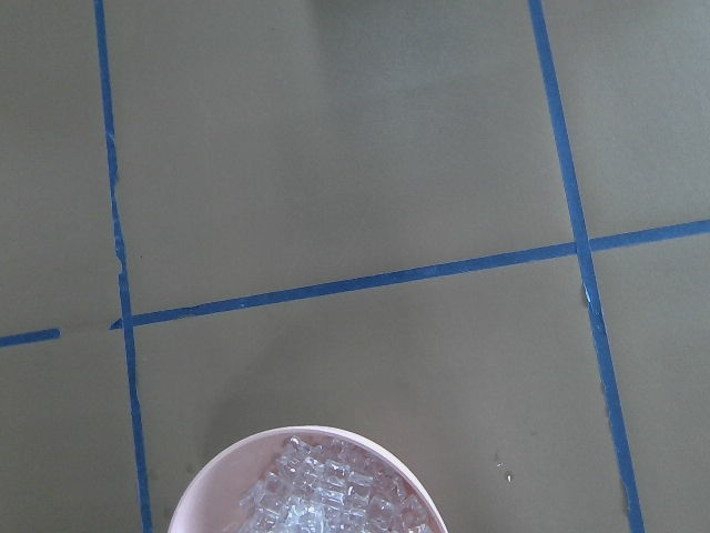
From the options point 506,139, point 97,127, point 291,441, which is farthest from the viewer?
point 97,127

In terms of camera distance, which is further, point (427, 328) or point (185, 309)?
point (185, 309)

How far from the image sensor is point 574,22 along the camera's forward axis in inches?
16.72

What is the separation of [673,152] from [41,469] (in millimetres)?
621

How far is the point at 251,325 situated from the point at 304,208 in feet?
0.38

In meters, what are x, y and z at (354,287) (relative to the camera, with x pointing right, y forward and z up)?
(-0.002, 0.441, -0.019)

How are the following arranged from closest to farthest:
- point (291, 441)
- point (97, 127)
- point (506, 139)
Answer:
point (291, 441)
point (506, 139)
point (97, 127)

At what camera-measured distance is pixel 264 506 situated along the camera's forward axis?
398mm

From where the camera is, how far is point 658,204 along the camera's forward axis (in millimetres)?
402

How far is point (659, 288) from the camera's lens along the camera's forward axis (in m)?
0.40

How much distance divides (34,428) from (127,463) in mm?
102

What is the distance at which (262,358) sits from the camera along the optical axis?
0.45 m

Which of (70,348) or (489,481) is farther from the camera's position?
(70,348)

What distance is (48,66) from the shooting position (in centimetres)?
51.7

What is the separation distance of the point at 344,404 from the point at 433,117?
0.26 meters

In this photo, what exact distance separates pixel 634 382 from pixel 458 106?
26.3 centimetres

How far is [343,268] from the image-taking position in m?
0.44

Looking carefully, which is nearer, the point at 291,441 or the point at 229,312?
the point at 291,441

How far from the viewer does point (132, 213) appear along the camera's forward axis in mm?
486

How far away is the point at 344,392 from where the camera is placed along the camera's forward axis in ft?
1.43

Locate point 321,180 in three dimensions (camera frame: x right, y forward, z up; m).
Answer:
(-0.031, 0.454, 0.075)

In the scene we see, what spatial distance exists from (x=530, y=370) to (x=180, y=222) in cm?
33.4

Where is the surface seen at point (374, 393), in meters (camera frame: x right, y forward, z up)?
(0.015, 0.431, -0.108)
